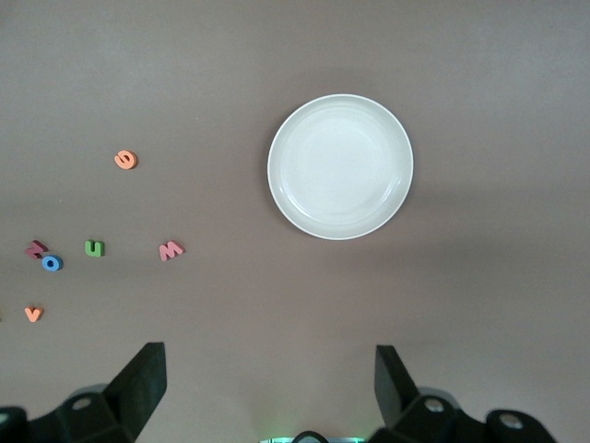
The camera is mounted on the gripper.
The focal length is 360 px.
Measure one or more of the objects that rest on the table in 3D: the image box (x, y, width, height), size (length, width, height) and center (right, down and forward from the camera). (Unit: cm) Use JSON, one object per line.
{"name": "white plate", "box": [267, 94, 146, 146], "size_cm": [19.4, 19.3, 2.0], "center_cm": [6.3, -7.2, 49.8]}

